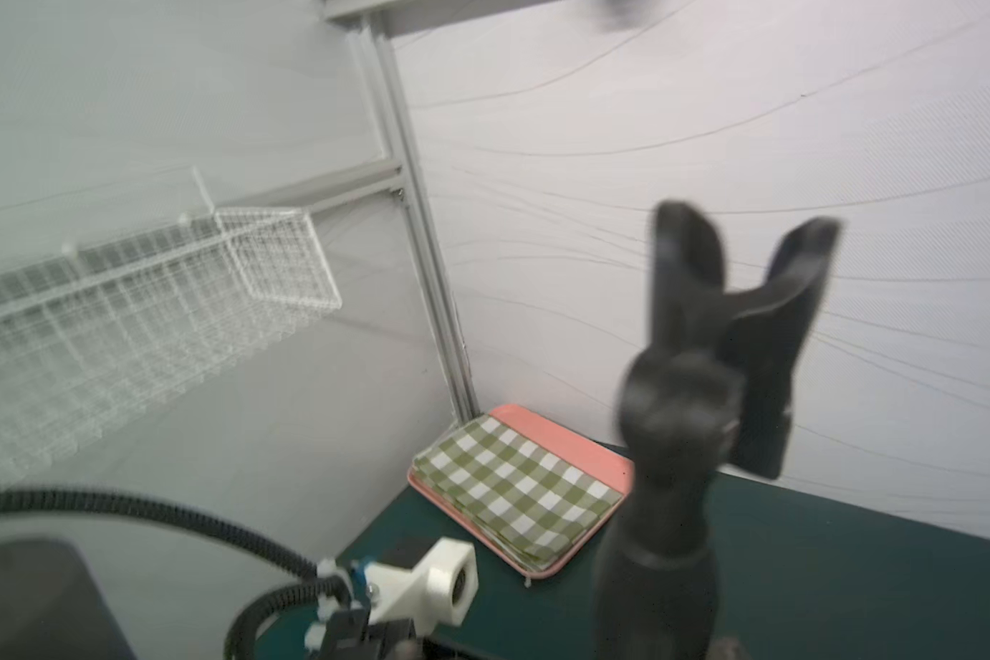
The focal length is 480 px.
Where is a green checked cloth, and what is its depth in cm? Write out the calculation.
Location: (531, 499)
Opposite edges: (477, 525), (543, 449)
Span in pixels = √((543 − 477)² + (525 − 449)²) = 101 px
Actual span ≈ 15.1 cm
Distance = focal length × actual span ÷ span in pixels = 480 × 15.1 ÷ 101 = 71.8 cm
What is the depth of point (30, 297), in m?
0.386
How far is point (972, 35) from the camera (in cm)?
36.9
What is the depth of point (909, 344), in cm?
49.7
